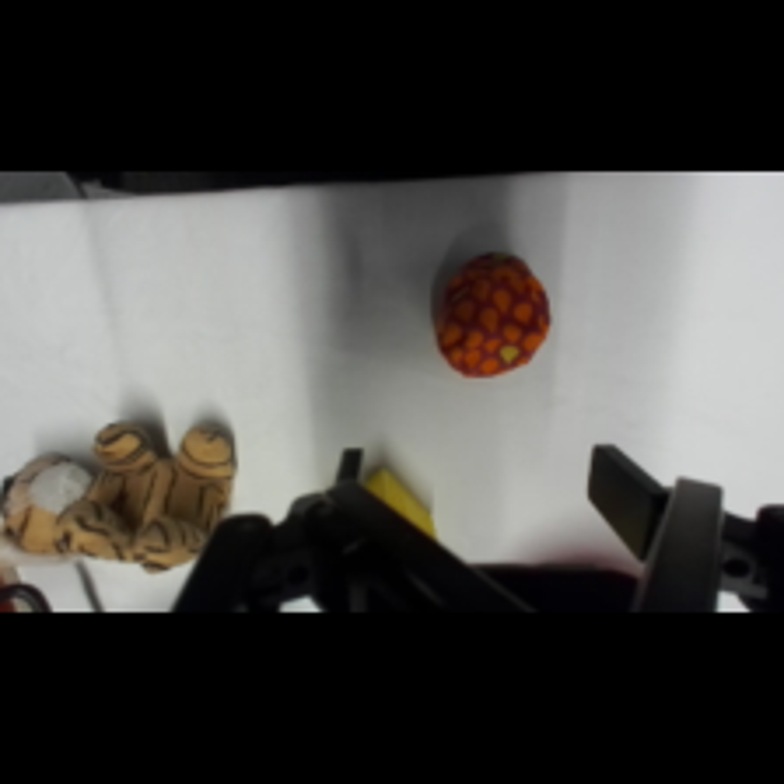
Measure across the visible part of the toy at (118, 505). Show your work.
Real size ≈ 7.7 cm
Endpoints: (115, 421), (121, 558)
Size in pixels = sqrt((121 - 115)^2 + (558 - 421)^2) = 137 px
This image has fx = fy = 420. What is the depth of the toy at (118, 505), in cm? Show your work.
Depth = focal length * real size / size in pixels = 420 * 7.7 / 137 = 23.6 cm
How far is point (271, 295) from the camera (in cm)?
26.3
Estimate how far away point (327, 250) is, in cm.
25.7
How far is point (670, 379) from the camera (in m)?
0.290
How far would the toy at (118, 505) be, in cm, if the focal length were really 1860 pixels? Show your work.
Depth = focal length * real size / size in pixels = 1860 * 7.7 / 137 = 104.5 cm
